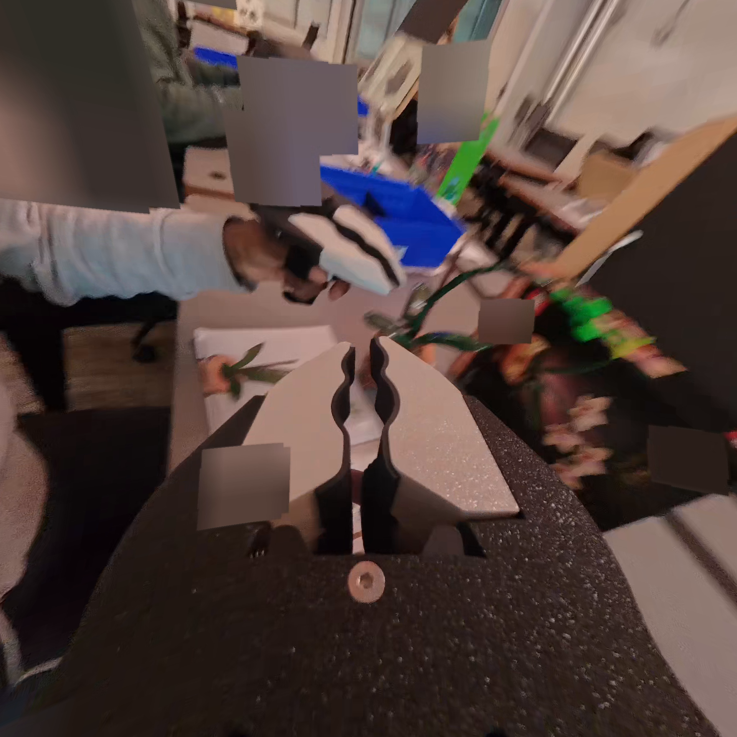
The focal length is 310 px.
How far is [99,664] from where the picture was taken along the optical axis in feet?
0.144

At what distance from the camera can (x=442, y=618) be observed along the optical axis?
0.045 metres

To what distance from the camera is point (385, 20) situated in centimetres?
469.1

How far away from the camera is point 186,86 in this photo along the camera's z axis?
0.688 meters

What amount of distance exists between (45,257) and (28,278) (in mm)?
43

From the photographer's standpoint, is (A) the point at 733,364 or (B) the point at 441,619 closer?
(B) the point at 441,619

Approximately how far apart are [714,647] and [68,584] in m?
0.645

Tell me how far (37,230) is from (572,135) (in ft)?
11.297

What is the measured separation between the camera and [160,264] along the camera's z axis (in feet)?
0.979

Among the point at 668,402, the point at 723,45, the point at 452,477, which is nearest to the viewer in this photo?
the point at 452,477

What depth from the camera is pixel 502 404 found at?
39.8cm

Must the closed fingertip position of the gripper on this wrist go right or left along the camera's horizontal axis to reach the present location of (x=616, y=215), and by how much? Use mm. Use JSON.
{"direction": "right", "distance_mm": 317}

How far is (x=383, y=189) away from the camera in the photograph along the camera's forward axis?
2.368 feet

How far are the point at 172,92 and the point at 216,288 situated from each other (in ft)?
2.220

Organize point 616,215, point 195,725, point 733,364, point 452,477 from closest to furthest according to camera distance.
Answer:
1. point 195,725
2. point 452,477
3. point 733,364
4. point 616,215

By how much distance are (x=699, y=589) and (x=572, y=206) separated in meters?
2.118

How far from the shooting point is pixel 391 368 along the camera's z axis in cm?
10.6

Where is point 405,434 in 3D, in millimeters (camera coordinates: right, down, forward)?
(10, 17, 81)

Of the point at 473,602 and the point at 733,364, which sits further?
the point at 733,364

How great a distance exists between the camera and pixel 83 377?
3.352 ft

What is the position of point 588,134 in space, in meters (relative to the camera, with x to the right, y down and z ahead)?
(3.026, -3.221, 4.250)

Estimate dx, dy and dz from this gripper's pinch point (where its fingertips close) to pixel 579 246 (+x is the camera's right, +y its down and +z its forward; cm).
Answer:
(29.1, -15.8, 28.3)

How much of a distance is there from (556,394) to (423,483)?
12.66 inches

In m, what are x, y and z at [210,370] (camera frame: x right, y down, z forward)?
(-0.183, 0.003, 0.358)

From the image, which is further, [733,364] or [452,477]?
[733,364]

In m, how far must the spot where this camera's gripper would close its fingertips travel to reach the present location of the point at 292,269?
0.147

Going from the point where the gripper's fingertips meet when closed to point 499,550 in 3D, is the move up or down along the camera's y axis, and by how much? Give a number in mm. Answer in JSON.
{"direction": "down", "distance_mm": 44}
